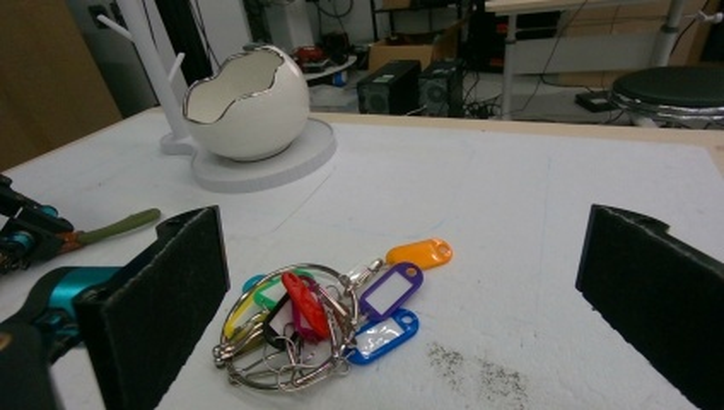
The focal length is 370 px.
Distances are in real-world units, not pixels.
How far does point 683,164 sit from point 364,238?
0.278 m

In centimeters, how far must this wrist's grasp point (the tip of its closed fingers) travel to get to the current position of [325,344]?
12.4

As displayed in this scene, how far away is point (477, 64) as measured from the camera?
2752 mm

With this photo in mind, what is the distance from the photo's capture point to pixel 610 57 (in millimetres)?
1778

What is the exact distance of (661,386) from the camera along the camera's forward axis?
0.170 meters

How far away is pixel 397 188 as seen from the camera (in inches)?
13.49

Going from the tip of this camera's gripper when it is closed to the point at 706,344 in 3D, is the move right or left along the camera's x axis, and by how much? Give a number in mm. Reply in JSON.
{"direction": "right", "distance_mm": 48}

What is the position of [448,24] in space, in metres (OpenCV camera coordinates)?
(0.645, -1.344, 2.766)

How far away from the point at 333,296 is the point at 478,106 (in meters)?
2.056

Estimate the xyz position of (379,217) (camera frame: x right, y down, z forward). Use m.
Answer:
(0.015, 0.011, 0.308)

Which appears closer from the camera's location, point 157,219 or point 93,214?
point 157,219

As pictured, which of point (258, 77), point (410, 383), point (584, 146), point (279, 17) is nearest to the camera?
point (410, 383)

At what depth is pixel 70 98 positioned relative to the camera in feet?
5.439

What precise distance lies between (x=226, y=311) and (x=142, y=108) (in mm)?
2313

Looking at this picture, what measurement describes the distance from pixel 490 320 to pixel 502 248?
2.53 inches

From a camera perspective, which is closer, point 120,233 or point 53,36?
point 120,233

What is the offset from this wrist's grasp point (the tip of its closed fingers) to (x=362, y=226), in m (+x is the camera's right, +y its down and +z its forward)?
(-0.008, 0.011, 0.190)

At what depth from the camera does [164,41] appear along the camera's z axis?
1.369 meters

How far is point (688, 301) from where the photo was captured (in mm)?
62

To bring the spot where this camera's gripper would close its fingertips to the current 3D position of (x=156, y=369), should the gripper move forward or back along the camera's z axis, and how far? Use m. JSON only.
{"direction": "back", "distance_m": 0.048}

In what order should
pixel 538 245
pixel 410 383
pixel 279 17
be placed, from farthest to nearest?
pixel 279 17, pixel 538 245, pixel 410 383

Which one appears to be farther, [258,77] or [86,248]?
[258,77]

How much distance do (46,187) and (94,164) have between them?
0.191 ft

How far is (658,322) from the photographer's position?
6.8 cm

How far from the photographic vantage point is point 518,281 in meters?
0.233

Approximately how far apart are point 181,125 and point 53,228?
0.212 m

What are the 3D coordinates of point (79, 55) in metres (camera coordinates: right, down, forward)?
(-1.259, -0.664, 1.641)
